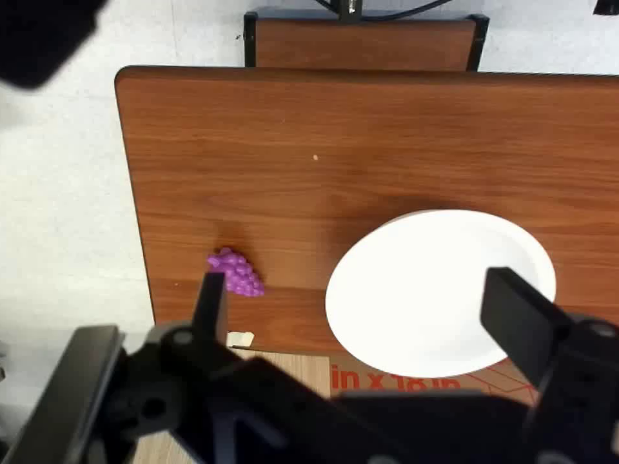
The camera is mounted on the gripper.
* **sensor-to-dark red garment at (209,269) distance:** not found
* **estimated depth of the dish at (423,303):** 54.5 centimetres
